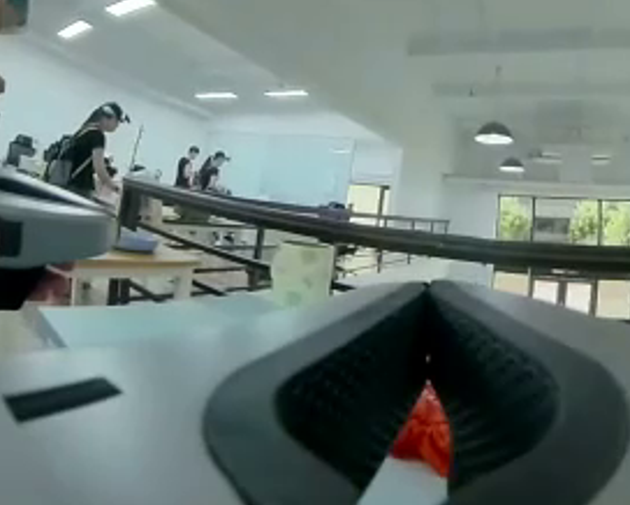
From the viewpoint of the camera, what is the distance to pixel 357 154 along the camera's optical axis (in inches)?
232.85

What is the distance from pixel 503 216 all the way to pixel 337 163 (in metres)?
3.269

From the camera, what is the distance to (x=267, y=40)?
8.531 ft

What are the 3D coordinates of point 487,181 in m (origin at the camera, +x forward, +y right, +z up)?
(5.908, 3.157, 1.173)

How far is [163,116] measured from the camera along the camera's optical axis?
6.152 meters

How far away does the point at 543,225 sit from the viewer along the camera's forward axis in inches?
220.98

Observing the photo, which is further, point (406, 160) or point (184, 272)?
point (406, 160)

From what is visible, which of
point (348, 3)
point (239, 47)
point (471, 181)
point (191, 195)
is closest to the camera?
point (191, 195)

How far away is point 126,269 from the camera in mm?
1320

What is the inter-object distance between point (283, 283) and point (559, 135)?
593.1 centimetres

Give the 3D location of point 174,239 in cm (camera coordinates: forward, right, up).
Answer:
(190.0, -71.6, 3.8)

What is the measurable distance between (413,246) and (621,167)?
6.074 metres

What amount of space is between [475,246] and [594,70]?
4.499 metres

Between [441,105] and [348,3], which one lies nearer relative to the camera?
[348,3]

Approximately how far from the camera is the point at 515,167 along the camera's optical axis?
541.0 centimetres

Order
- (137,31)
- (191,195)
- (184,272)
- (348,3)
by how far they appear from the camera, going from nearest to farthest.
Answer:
(184,272) → (191,195) → (348,3) → (137,31)

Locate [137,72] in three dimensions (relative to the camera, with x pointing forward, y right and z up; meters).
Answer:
(5.466, -3.184, 2.702)

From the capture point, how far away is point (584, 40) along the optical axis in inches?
107.46

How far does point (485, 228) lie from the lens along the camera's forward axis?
6.142 m

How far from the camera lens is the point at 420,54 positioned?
395.5cm

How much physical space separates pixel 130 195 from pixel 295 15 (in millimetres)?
2038

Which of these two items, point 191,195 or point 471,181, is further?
point 471,181

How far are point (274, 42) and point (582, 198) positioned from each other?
5747 millimetres
